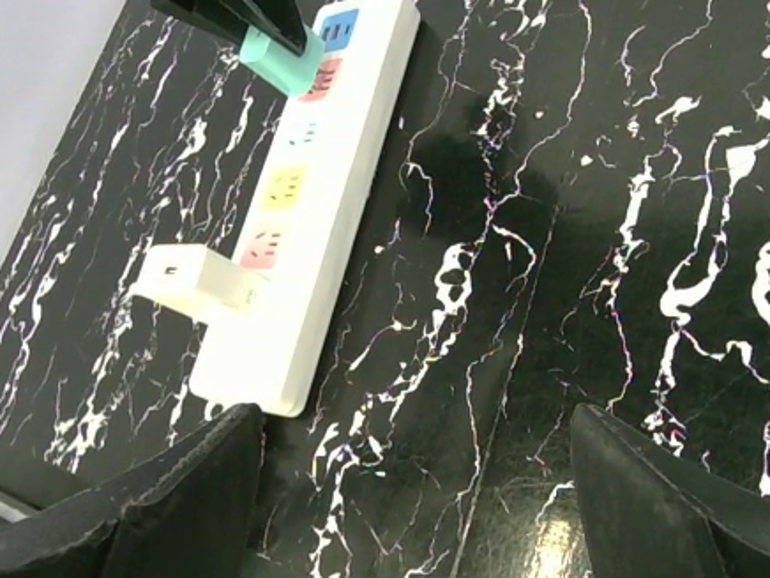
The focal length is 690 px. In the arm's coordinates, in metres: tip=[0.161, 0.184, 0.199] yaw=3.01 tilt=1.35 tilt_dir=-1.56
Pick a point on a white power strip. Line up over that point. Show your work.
White power strip: at (264, 301)
Spot straight below the gripper: (652, 539)
Error right in the picture: about -0.205 m
Error up in the picture: about 0.154 m
Picture right, in the arm's axes = (cos(yaw), sin(yaw)) = (cos(3.01), sin(3.01)) = (-0.991, 0.131)
Picture up, in the arm's axes = (-sin(yaw), cos(yaw)) = (-0.131, -0.991)
Move = error right * picture right + error up * picture up = -0.205 * (-0.991, 0.131) + 0.154 * (-0.131, -0.991) = (0.183, -0.179) m
Goal = tip + move = (0.161, 0.184) + (0.183, -0.179) = (0.344, 0.005) m
Length of the move = sqrt(0.183^2 + (-0.179)^2) = 0.256 m
Lined up before moving (within 0.02 m)? 0.256 >= 0.02, so no
